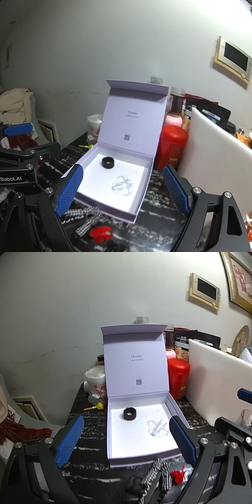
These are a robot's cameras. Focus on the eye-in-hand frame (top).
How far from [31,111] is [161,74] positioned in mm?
948

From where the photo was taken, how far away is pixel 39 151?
10.7cm

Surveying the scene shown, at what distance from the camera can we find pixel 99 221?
223 millimetres

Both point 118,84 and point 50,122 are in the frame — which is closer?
point 118,84

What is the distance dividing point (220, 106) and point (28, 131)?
494 mm

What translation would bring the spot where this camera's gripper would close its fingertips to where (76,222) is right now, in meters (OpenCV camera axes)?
(-0.112, 0.176, 0.062)

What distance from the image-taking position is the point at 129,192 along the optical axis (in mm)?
317

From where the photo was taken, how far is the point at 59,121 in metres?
0.862

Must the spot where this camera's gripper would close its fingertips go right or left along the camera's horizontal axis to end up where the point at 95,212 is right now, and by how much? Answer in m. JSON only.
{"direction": "left", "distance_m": 0.070}

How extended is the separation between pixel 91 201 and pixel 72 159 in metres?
0.230

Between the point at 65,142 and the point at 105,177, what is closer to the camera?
the point at 105,177

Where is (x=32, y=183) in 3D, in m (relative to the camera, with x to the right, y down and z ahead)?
(-0.087, 0.053, 0.076)

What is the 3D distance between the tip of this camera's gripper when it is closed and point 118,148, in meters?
0.304

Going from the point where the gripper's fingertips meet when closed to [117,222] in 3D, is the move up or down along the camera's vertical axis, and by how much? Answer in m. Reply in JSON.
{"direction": "down", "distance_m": 0.196}

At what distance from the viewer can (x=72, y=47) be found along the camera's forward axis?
1.931 feet

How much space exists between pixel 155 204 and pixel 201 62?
59.3 centimetres

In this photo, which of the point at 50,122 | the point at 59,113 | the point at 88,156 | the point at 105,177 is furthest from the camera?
the point at 50,122

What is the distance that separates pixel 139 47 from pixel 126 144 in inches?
17.89

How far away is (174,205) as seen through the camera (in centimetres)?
27.3

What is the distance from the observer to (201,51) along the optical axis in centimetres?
38.5

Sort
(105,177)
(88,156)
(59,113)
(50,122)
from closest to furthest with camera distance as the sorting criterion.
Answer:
1. (105,177)
2. (88,156)
3. (59,113)
4. (50,122)

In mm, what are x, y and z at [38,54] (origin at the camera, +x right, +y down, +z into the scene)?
(-766, -652, 700)

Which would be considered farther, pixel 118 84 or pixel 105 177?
pixel 118 84

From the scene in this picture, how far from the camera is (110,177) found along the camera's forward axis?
1.205ft

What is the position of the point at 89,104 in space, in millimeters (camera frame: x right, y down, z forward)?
(-225, -131, 703)

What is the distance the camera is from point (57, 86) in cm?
74.3

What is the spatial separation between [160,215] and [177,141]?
229mm
